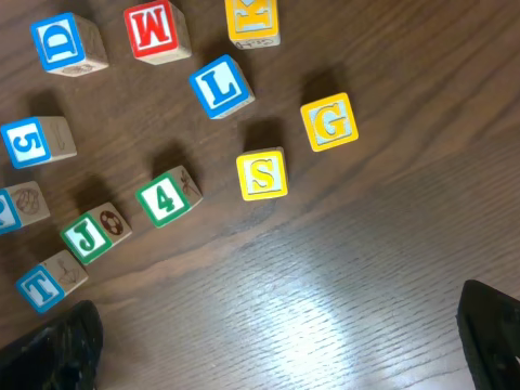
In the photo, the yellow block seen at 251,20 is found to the left of the gripper.
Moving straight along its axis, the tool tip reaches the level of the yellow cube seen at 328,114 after 6 in.
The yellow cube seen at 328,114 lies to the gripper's right.
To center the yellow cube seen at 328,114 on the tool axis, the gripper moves 1 in right and 1 in up.
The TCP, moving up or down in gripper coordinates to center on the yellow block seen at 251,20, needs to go 3 in up.
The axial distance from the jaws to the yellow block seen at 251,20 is 6 in.
